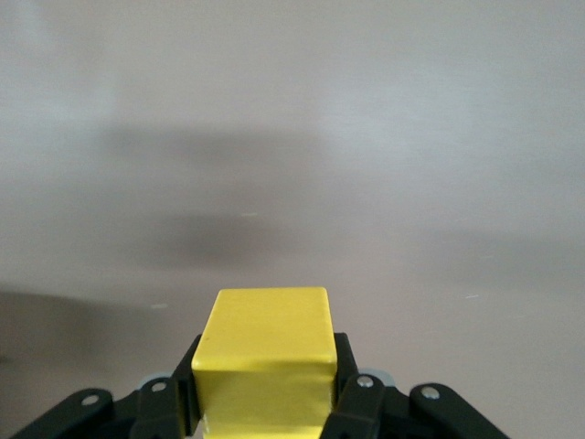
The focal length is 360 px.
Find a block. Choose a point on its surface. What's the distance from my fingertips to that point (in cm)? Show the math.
Where the fingertips would meet: at (271, 349), depth: about 16.4 cm
Block: at (265, 363), depth: about 12.0 cm
Ahead = object depth - fingertip depth = 12.0 - 16.4 = -4.4 cm
Right of the fingertips: about 0.1 cm
Down from the fingertips: about -1.1 cm
Distance = sqrt(ahead^2 + right^2 + down^2) = sqrt((-4.4)^2 + 0.1^2 + (-1.1)^2) = 4.5 cm
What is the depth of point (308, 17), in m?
0.331
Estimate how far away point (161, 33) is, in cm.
34.1
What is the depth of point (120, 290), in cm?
40.5
